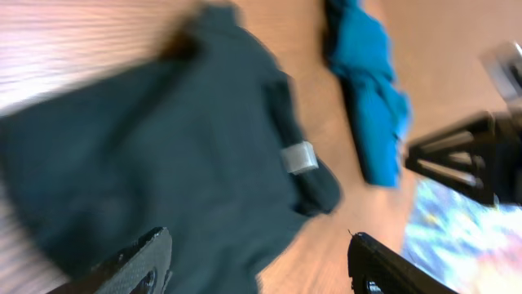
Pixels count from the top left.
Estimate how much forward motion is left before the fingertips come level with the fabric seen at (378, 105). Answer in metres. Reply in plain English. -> Depth-wise, along the approach, the fabric seen at (378, 105) lies in front of the fingers by 0.388 m.
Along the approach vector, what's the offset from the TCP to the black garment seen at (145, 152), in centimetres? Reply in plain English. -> Along the tool axis, the black garment seen at (145, 152) sits beyond the tool tip by 7.4 cm.
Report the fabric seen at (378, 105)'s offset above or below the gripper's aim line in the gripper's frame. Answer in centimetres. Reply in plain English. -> For the arm to point straight at the fabric seen at (378, 105), its up/down shift in gripper coordinates is 6.9 cm down.
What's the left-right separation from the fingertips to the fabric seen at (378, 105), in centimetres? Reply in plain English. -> I need to move sideways to line up with the fabric seen at (378, 105), and the move is 20.8 cm right.
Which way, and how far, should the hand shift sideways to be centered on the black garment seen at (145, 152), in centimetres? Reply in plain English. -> The left-right offset of the black garment seen at (145, 152) with respect to the end effector is 7.1 cm left.
